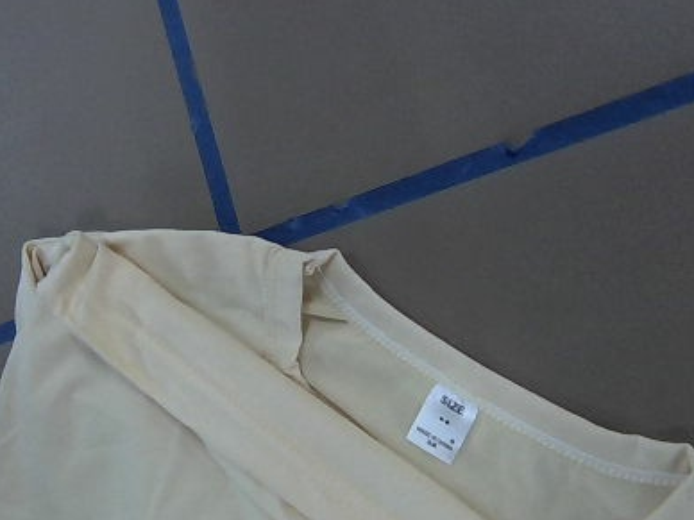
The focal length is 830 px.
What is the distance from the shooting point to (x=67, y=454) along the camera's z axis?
392mm

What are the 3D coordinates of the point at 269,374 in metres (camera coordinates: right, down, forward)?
(-0.032, 0.048, 0.342)

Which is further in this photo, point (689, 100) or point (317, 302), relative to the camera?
point (317, 302)

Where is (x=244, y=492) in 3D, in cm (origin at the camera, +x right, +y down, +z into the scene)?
(-4.4, 10.0, 35.0)

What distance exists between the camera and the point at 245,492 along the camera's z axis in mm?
348

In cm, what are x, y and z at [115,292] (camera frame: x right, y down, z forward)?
(-10.6, 1.5, 37.6)

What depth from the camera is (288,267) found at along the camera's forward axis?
337 mm

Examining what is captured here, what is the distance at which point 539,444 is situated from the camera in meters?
0.30

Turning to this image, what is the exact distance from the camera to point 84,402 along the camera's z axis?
0.39 metres

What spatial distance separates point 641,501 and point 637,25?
0.17 meters

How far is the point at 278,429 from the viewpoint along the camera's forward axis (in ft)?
1.11

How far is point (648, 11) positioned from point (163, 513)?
0.29m

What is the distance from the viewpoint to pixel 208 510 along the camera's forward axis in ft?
1.19

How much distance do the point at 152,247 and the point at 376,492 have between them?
0.14m

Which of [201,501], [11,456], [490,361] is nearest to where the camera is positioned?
[490,361]

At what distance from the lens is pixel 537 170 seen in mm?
309

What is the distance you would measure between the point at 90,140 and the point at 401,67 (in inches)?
6.30

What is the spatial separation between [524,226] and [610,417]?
0.250 ft

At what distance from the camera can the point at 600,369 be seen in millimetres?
300

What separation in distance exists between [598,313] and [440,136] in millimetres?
89

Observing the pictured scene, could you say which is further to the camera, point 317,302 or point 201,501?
point 201,501

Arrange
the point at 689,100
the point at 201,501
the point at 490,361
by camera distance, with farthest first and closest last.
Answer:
the point at 201,501 > the point at 490,361 > the point at 689,100
